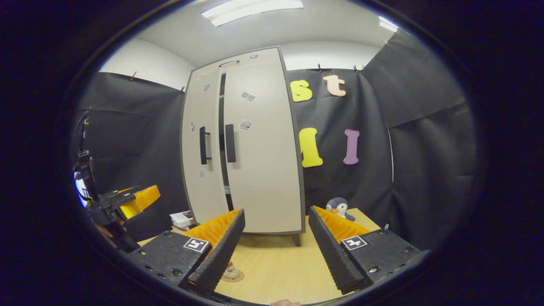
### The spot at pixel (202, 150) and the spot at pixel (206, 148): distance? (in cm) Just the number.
2.1

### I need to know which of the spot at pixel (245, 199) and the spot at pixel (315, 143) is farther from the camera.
spot at pixel (315, 143)

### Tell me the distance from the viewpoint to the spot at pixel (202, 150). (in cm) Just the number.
47.1

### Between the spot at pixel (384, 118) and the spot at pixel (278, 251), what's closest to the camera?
spot at pixel (278, 251)

